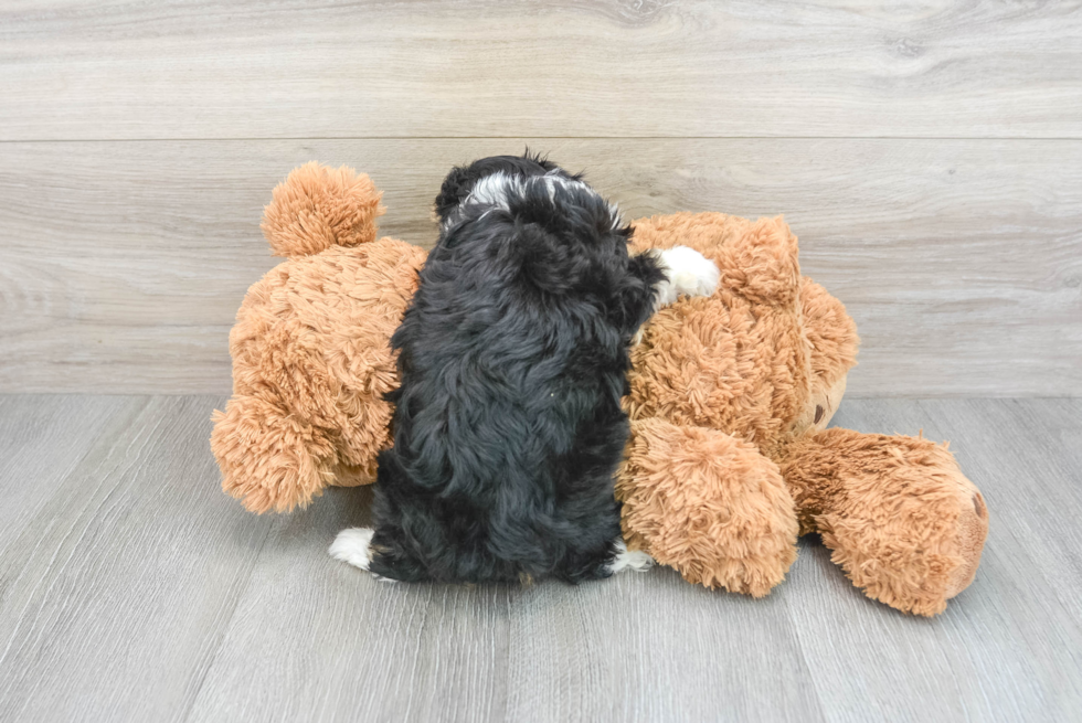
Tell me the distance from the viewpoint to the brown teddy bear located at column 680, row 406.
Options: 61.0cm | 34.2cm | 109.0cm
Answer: 61.0cm
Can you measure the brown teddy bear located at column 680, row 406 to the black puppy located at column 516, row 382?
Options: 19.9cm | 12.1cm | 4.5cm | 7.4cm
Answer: 12.1cm
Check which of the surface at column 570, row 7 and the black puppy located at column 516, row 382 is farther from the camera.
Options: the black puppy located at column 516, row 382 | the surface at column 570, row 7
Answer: the surface at column 570, row 7
